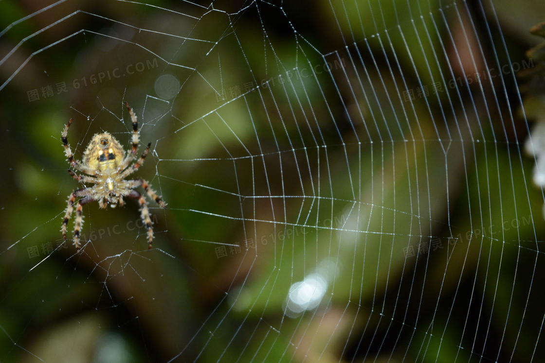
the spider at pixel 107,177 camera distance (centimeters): 7
